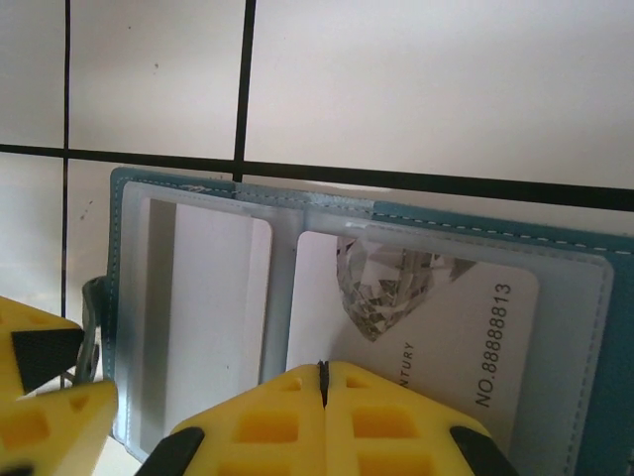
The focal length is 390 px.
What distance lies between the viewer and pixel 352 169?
0.097 metres

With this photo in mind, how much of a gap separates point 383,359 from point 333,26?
8.2cm

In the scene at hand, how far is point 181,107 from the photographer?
12.7 cm

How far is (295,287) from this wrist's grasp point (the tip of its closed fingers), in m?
0.025

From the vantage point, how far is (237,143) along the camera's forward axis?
0.381 ft

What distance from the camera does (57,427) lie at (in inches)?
3.88

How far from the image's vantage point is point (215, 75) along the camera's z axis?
0.390ft

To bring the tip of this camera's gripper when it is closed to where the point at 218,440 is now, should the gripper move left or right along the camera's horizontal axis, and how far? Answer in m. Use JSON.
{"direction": "left", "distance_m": 0.017}

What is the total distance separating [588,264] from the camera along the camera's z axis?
7.0cm

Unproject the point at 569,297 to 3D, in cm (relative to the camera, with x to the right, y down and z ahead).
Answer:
(4.6, 1.0, 7.1)

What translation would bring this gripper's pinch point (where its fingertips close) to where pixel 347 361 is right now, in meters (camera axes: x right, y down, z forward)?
(0.005, -0.006, 0.000)

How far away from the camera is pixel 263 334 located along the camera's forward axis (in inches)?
4.09

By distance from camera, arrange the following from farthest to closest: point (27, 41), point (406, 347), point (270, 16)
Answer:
point (27, 41) → point (270, 16) → point (406, 347)

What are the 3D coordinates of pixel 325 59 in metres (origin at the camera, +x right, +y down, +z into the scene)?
(0.002, -0.047, 0.099)

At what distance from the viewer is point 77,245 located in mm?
166

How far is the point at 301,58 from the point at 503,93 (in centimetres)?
5.2

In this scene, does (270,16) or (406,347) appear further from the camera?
(270,16)

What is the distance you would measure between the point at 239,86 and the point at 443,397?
0.321ft

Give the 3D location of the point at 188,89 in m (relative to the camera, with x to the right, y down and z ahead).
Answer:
(-0.041, -0.049, 0.125)

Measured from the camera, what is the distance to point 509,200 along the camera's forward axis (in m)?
0.080

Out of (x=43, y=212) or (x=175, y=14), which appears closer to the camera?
(x=175, y=14)

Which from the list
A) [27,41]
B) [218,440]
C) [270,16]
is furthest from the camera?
[27,41]

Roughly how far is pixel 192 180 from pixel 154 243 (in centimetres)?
2.3

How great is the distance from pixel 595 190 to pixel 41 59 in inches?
8.41

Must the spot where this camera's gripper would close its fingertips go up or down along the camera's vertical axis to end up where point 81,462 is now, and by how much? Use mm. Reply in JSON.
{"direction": "down", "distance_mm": 25}

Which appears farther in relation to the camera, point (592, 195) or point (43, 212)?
point (43, 212)

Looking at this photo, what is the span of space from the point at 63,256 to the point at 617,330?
0.646 ft
